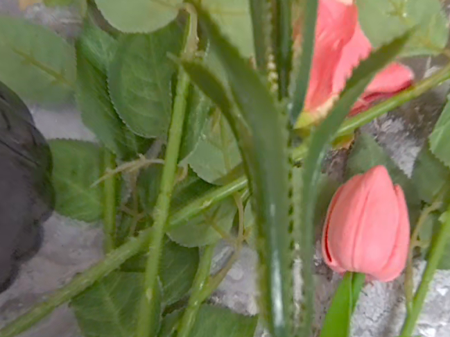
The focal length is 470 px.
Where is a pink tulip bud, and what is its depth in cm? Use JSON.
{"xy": [365, 233], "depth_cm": 18.2}
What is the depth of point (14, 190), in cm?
16.8
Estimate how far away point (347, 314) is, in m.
0.188
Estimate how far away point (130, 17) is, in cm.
18.4
